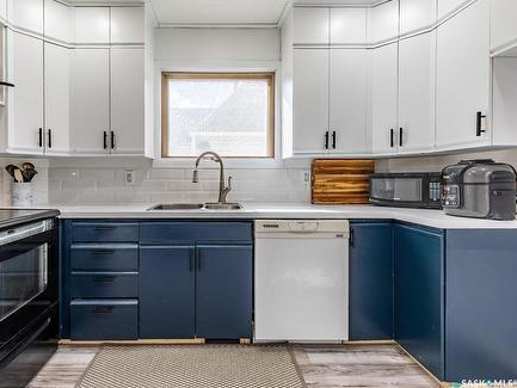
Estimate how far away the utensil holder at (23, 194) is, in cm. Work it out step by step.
Edges: (22, 182), (22, 206)
Physical span ≈ 18.3 cm
Apparent span = 206 - 182 = 24 px
Focal length ≈ 370 px
Depth = focal length · physical span / apparent span = 370 · 18.3 / 24 = 282.1 cm
